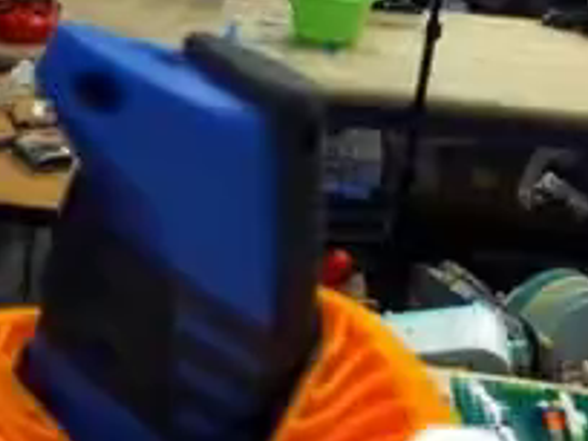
Comparing pixel x=569, y=113 with pixel x=477, y=162, the object at greater depth is pixel x=477, y=162.
Pixel x=102, y=7 sits 2.5 m from the camera.
The distance from pixel x=306, y=53 to pixel x=543, y=36 is 0.7 m.
Pixel x=577, y=252 appears at a camera distance of 2.4 m.
Comparing how far pixel x=543, y=36 and pixel x=306, y=53 are from the camera, the nearer is pixel x=306, y=53.
The camera is separated from pixel x=456, y=174 by 2.5 m.
The real-world distance between pixel x=569, y=113 and pixel x=456, y=174 is approximately 0.4 m.
The distance separating pixel x=102, y=7 and pixel x=577, y=252 is roughly 1.2 m.
